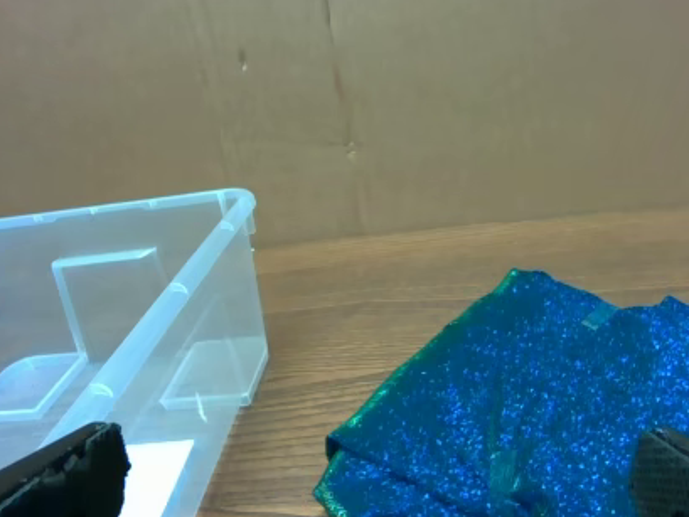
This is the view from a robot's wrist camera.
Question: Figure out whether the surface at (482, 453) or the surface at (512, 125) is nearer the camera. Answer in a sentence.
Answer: Comparing the surface at (512, 125) with the surface at (482, 453), the nearer to the camera is the surface at (482, 453).

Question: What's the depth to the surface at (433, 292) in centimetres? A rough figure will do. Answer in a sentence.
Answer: The photo places the surface at (433, 292) at a depth of 50 cm.

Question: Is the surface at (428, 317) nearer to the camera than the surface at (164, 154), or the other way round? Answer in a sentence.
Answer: From the camera's viewpoint, the closer of the surface at (164, 154) and the surface at (428, 317) is the surface at (428, 317).

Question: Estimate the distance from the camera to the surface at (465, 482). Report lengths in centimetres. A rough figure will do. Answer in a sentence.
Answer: The distance between the lens and the surface at (465, 482) is 27 cm.

